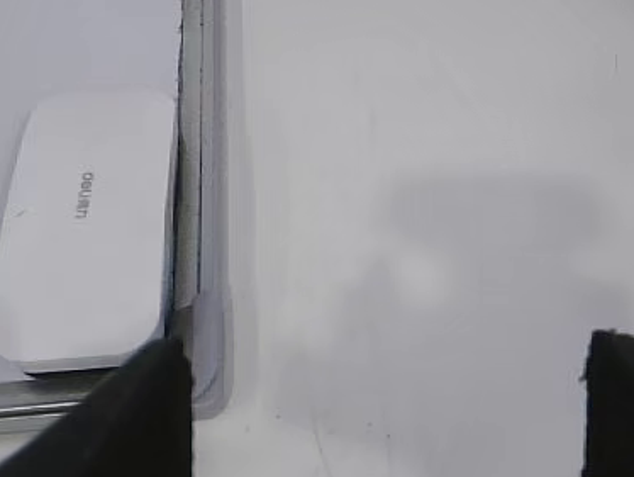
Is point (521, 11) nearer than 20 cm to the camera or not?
No
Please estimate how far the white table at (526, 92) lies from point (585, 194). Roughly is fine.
7 cm
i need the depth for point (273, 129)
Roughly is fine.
41 cm
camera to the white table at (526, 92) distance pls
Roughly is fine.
42 cm
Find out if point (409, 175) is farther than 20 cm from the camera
Yes
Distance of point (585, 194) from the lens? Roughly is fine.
38 cm
